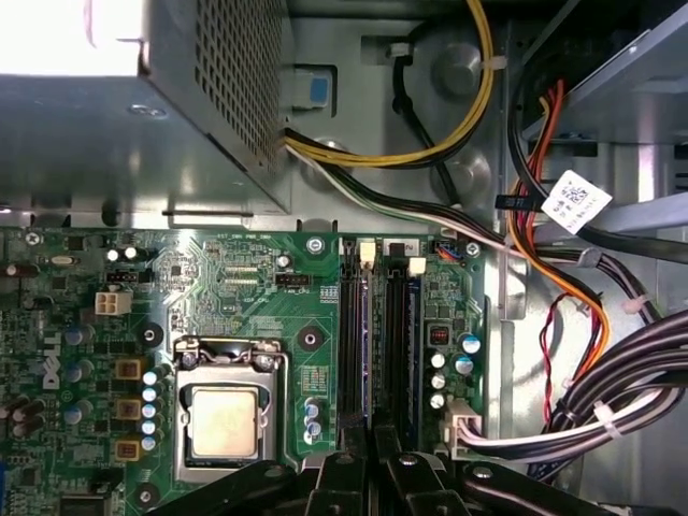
Between the green motherboard @ (248, 280) and the point at (151, 77), what's closest to the camera? Answer: the point at (151, 77)
Estimate depth: the square metal processor socket @ (227, 420). Round it. Answer: The camera is 7 in from the square metal processor socket @ (227, 420).
Estimate the distance between the camera and the small white latches @ (368, 255). Round it. Answer: It's 7 in away.
Find out if the point at (495, 354) is farther than 3 in from the camera
True or false? Answer: true
